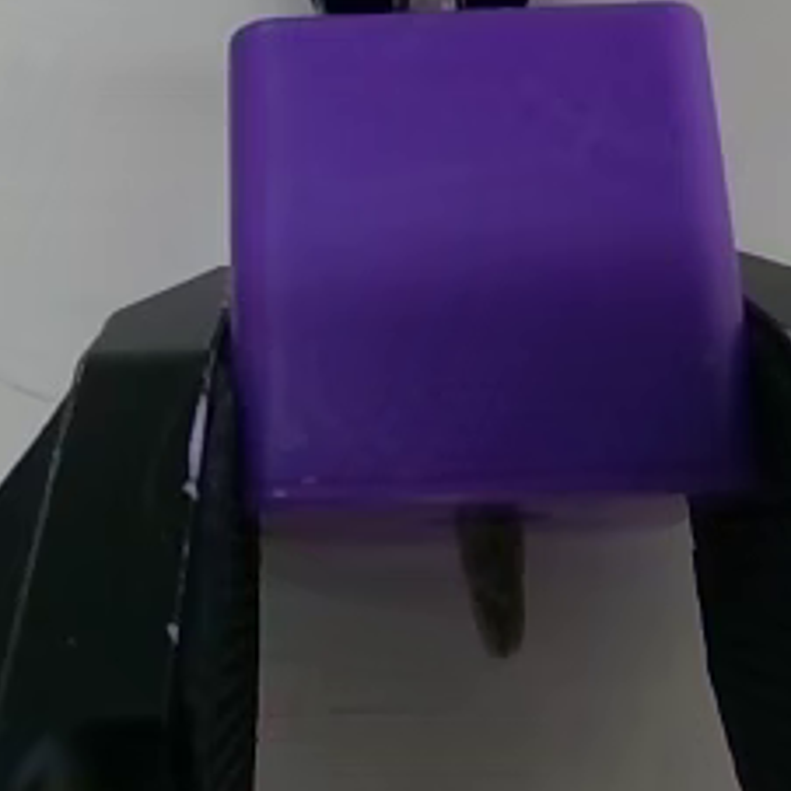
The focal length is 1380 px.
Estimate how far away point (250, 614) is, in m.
0.084
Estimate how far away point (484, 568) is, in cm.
9.2
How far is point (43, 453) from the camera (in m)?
0.072
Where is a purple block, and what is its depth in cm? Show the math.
Position in the image: (488, 257)
Opposite edges: (233, 267), (733, 246)
Size in the image = √((733 - 233)² + (267 - 246)²) = 500 px
Real size ≈ 2.8 cm
Distance = focal length · real size / size in the image = 1380 · 2.8 / 500 = 7.7 cm
